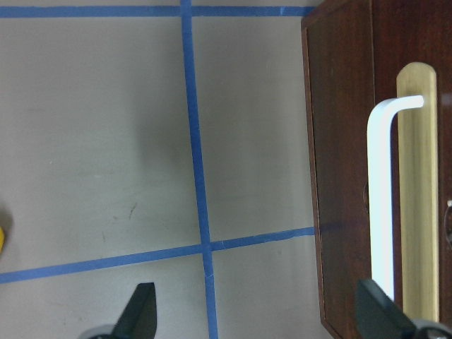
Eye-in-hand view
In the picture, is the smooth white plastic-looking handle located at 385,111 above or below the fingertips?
Above
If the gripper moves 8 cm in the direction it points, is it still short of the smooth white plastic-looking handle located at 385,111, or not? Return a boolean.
False
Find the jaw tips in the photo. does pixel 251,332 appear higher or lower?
Lower
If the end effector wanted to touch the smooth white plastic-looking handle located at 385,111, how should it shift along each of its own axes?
Right: 8.1 cm, up: 8.8 cm, forward: 4.5 cm
